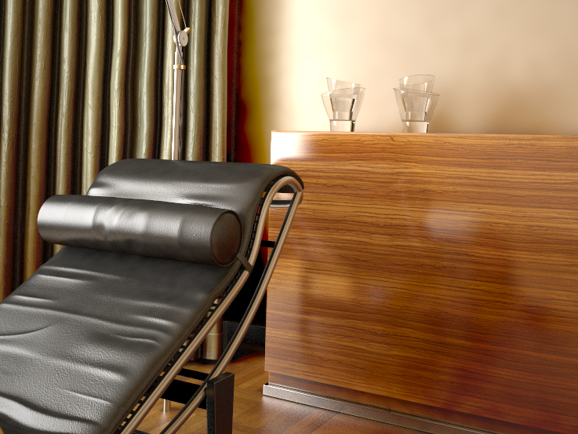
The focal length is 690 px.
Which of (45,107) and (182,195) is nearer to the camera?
(182,195)

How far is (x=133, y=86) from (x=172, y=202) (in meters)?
1.04

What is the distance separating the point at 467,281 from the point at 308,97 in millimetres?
1069

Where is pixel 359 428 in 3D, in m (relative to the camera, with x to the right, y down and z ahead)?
(0.22, 0.63, 2.20)

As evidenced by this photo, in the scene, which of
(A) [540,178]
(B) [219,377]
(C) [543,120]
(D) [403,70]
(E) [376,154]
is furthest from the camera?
(D) [403,70]

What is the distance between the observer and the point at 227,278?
1625 millimetres

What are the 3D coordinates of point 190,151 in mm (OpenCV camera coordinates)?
(-379, -255, 2684)

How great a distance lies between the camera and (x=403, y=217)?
2.14m

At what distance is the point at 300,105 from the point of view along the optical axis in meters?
2.78

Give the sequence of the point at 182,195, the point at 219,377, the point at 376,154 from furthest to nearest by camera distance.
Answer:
the point at 376,154 > the point at 182,195 > the point at 219,377

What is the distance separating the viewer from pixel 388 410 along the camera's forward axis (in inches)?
88.4

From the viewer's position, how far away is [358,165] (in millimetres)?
2196

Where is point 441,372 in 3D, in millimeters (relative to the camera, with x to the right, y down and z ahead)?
(454, 455, 2118)

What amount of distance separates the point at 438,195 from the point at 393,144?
21 centimetres

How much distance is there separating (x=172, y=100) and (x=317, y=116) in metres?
0.57

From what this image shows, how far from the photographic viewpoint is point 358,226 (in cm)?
222

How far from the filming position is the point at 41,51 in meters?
2.55

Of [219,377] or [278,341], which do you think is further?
[278,341]

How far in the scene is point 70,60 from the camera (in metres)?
2.58

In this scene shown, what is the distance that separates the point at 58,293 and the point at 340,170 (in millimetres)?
936

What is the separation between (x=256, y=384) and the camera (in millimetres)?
2563

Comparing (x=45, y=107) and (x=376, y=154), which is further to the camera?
(x=45, y=107)

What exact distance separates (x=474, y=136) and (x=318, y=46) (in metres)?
0.95
